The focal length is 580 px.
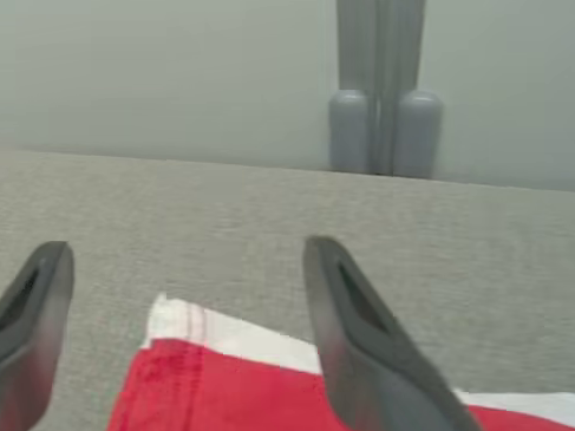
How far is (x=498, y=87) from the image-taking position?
0.570 metres

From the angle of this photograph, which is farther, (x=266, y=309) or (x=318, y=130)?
(x=318, y=130)

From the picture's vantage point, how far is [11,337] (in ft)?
0.268

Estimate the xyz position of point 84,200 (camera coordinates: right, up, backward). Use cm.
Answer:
(-12.9, 1.0, -35.7)

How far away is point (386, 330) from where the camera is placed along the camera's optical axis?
9.2 centimetres

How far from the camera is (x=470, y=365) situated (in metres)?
0.262

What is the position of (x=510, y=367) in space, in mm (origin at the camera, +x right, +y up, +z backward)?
(89, -63, -262)

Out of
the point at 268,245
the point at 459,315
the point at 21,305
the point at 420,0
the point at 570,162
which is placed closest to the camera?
the point at 21,305

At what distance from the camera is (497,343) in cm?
27.1

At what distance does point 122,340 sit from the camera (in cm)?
27.1

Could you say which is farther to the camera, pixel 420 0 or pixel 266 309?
pixel 420 0

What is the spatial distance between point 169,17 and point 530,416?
48.2cm

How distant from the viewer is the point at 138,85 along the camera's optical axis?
2.131 feet

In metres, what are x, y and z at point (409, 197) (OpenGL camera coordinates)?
(0.066, 0.010, -0.348)

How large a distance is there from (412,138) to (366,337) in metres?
0.556

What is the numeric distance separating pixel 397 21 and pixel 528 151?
0.182 m

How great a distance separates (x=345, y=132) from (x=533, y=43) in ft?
0.604

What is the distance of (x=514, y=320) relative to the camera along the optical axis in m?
0.281

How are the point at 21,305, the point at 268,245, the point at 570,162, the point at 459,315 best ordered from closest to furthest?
1. the point at 21,305
2. the point at 459,315
3. the point at 268,245
4. the point at 570,162

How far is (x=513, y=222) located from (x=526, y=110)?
0.938ft

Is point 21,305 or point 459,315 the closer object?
point 21,305

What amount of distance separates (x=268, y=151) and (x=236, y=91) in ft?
0.270

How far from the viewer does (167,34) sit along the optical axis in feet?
1.953
